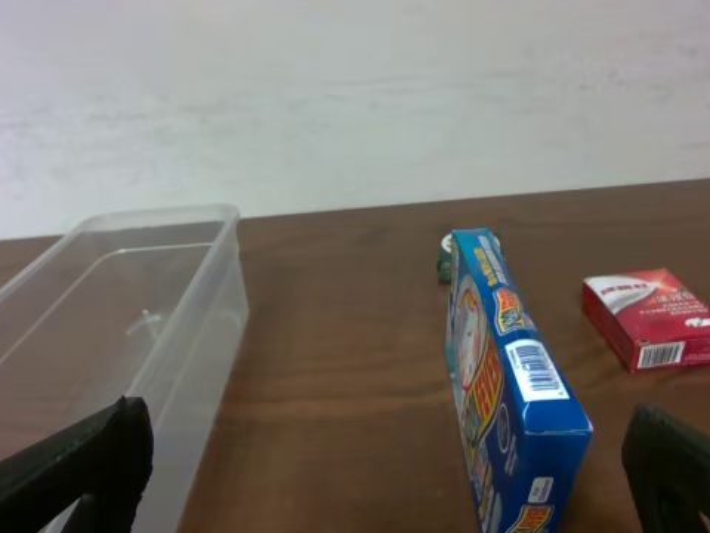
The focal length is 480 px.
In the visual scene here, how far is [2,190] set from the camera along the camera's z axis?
0.61m

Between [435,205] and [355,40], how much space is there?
21.7cm

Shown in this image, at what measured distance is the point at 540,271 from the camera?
0.46 m

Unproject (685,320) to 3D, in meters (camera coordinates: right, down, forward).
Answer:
(0.231, 0.038, 0.318)

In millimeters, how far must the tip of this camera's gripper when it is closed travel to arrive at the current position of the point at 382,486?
206

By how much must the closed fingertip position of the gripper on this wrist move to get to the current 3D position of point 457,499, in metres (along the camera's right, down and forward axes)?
(0.052, 0.096, 0.171)

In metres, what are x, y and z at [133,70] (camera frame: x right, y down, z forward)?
(-0.239, -0.213, 0.532)

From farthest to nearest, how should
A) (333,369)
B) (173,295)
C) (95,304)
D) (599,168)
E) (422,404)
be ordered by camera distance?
(599,168) > (173,295) > (95,304) > (333,369) > (422,404)

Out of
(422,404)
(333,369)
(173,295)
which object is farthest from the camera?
(173,295)

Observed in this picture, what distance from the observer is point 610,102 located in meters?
0.54

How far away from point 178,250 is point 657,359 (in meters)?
0.38

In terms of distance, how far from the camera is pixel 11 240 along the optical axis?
0.64 m

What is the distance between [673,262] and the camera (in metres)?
0.45

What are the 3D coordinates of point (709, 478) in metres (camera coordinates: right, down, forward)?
(0.053, 0.032, 0.068)

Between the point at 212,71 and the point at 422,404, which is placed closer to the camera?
the point at 422,404

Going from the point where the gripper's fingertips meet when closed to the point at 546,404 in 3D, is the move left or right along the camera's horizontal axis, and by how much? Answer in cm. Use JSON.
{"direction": "right", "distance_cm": 6.9}

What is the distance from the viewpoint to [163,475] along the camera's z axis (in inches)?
10.06

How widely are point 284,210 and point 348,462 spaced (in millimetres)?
385

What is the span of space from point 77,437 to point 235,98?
1.717ft

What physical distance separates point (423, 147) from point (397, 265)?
168mm

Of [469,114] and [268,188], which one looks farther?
[268,188]

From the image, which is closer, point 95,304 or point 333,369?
point 333,369

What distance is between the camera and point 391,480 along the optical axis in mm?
281

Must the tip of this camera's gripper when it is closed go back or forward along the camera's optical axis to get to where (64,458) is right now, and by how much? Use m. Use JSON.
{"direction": "back", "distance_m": 0.021}

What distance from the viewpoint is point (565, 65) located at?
1.714 ft

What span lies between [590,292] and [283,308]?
0.871 ft

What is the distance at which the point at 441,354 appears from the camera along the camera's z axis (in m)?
0.37
